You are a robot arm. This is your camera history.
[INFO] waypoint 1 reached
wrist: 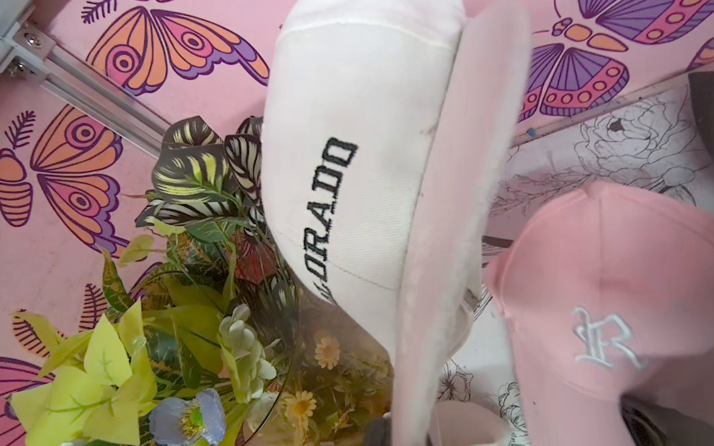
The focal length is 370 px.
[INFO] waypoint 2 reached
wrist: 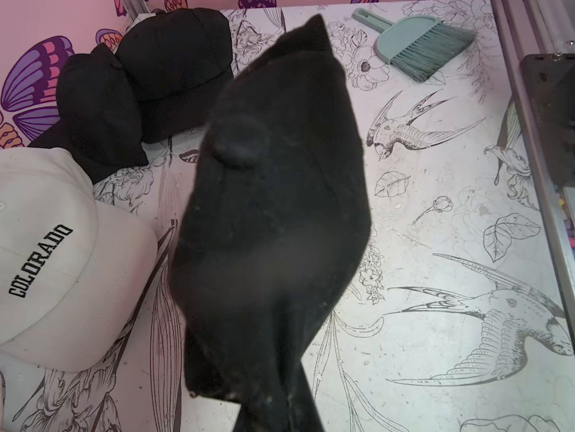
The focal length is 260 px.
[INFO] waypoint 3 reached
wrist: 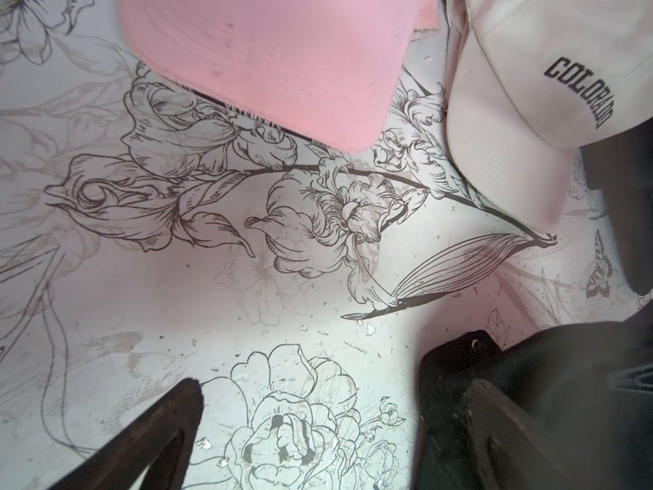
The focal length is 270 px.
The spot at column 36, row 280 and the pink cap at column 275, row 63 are 13.6 centimeters apart.
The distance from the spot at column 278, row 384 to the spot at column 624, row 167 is 44.0 centimeters.
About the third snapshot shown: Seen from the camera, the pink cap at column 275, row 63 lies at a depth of 12.5 centimeters.
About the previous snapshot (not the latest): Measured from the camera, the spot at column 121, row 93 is 37.3 centimeters away.
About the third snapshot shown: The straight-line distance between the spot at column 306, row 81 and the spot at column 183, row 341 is 13.5 centimeters.
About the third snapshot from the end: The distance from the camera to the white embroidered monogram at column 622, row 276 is 23.2 centimeters.
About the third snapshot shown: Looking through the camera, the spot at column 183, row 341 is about 14.2 centimeters away.
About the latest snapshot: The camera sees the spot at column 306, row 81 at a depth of 13.1 centimeters.
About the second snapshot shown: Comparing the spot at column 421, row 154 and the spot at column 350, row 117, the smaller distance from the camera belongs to the spot at column 350, row 117.
